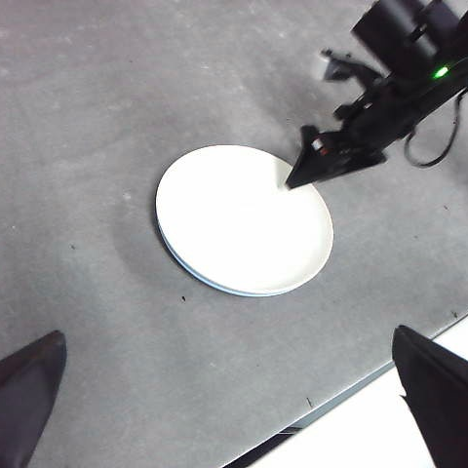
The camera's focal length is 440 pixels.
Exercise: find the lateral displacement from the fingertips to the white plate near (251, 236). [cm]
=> right: 2.1
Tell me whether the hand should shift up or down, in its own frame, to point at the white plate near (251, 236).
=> down
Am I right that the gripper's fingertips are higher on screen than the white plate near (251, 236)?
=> no
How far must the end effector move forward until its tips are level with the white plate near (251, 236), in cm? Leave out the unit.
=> 36.3
